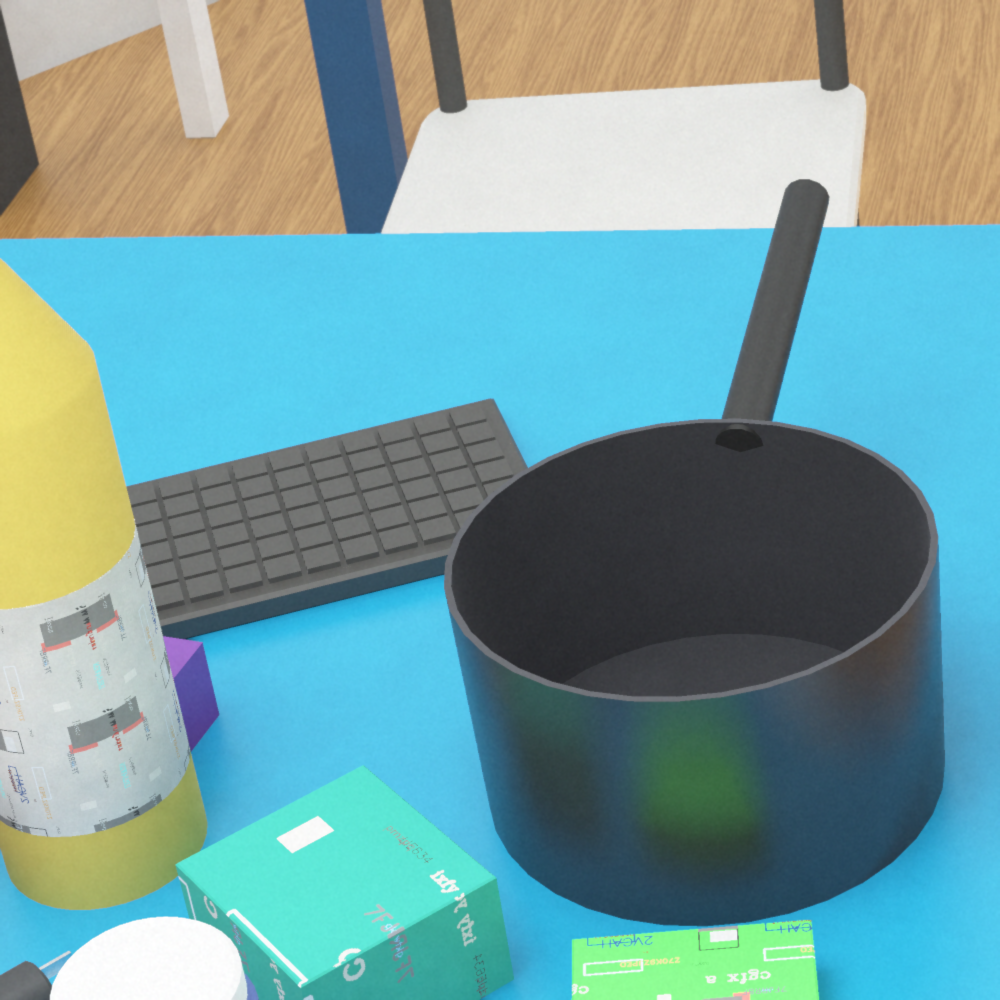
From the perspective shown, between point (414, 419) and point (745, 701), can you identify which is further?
point (414, 419)

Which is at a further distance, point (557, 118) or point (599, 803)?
point (557, 118)

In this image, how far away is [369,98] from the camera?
337.5 centimetres

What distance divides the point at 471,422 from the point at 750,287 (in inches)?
8.00

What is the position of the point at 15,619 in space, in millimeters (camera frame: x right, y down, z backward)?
(-189, 47, -1124)

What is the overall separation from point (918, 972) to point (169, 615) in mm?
422

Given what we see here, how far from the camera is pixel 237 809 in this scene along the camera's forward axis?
49.17 inches

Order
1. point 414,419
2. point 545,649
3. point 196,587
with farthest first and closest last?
point 414,419 > point 196,587 > point 545,649

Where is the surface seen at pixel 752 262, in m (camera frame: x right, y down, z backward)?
(0.140, -0.131, -1.595)

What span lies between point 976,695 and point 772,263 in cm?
22.0

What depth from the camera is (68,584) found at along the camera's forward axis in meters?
1.123

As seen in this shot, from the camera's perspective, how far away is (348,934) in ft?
3.571

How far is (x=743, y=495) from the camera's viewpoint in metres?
1.260

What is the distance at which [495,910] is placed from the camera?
1.112 m

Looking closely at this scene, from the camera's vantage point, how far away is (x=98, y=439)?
1.116 m

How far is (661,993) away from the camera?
107.8 cm

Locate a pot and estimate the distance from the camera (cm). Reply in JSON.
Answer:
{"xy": [707, 609], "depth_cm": 129.5}

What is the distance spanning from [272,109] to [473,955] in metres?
3.028
